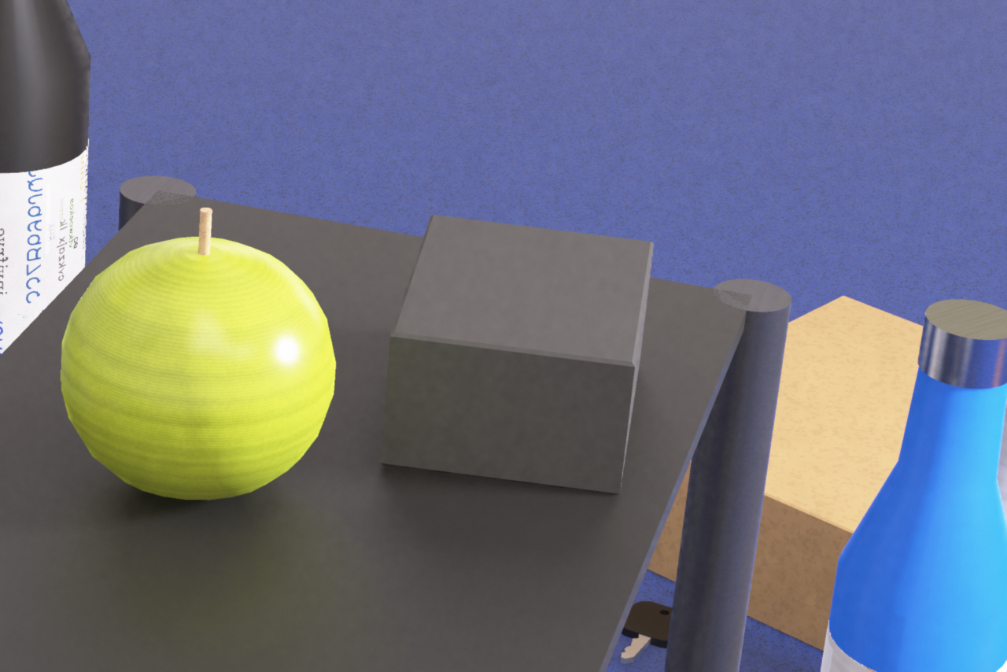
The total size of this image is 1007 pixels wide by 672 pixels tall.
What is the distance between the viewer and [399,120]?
168.2cm

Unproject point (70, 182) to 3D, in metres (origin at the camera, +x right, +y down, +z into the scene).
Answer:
(-0.176, -0.062, 1.195)

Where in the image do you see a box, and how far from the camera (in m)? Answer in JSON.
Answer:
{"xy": [517, 355], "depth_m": 0.658}

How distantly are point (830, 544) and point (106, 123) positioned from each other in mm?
618

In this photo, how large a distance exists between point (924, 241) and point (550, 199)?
0.664ft

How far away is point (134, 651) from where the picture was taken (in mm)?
592

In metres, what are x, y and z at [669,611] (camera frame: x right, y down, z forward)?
(0.067, 0.112, 1.198)

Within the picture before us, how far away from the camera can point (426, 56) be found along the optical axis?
178.3 centimetres

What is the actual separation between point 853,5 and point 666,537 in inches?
31.45

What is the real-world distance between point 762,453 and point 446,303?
0.482 ft

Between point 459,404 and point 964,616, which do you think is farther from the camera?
point 964,616

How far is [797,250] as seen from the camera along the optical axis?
5.120 feet

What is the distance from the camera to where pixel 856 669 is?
0.959m

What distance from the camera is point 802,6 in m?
1.933

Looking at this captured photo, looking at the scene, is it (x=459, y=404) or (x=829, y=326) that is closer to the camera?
(x=459, y=404)

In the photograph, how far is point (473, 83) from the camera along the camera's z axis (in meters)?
1.748

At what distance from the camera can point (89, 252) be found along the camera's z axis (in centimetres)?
147.8

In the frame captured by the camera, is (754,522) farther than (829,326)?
No
